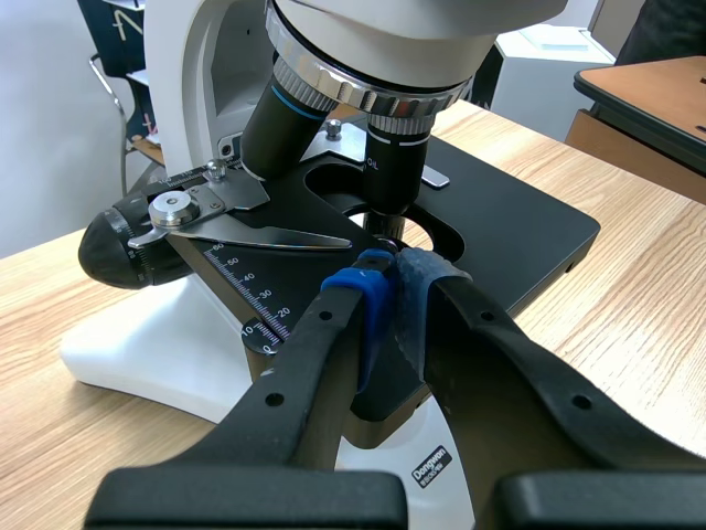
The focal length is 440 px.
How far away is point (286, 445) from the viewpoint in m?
0.061

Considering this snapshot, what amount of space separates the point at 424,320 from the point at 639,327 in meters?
0.365

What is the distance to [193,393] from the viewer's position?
26.6 cm

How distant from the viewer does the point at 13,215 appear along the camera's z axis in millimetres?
1141

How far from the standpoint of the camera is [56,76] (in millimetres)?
1134

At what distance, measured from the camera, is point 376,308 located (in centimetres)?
11.0

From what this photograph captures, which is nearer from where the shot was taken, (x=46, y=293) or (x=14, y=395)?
(x=14, y=395)

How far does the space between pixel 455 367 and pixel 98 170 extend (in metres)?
1.507

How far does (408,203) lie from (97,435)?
26.7cm

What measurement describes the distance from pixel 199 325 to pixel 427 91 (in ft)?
0.710

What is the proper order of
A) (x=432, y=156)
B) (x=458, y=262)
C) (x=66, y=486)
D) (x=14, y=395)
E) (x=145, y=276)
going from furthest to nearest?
(x=14, y=395) > (x=66, y=486) > (x=145, y=276) > (x=432, y=156) > (x=458, y=262)

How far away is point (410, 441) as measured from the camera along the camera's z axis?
235 millimetres

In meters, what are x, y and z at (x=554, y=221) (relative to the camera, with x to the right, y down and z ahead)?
(0.082, -0.021, 0.180)

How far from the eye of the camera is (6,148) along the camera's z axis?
3.577ft

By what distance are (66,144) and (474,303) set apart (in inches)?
57.12

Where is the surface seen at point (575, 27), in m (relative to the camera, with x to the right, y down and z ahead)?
(1.029, -1.158, 2.021)

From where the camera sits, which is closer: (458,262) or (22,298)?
(458,262)

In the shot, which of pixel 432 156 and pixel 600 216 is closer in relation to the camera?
pixel 432 156

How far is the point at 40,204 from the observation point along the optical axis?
1192 millimetres

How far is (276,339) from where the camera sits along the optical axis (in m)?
0.129

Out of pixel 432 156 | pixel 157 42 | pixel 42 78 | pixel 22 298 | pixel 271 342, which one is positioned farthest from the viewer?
pixel 42 78

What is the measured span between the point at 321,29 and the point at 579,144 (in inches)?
38.90

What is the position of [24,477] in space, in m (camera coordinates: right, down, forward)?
(-0.207, 0.128, 0.268)
